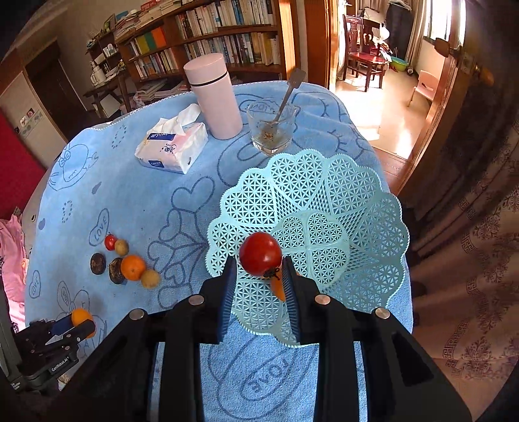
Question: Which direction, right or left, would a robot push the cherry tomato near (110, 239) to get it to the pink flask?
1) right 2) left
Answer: 1

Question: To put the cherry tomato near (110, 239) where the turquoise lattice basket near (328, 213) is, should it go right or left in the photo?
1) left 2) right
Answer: 2

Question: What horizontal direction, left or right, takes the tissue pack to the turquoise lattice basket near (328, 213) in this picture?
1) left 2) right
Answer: 2

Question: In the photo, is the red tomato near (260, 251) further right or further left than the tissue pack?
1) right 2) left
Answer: 1

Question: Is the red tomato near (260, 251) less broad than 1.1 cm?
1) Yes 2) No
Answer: 2

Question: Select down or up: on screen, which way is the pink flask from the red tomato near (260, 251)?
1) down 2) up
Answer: 2

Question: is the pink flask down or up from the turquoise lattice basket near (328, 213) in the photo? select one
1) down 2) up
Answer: 2

